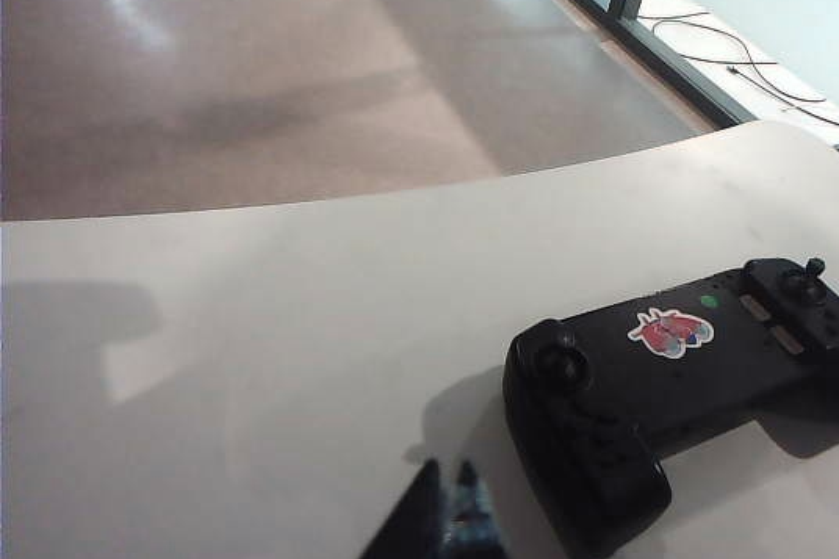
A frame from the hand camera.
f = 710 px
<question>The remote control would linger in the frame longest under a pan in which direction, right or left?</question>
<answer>Right</answer>
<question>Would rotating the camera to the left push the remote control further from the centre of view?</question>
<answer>Yes</answer>
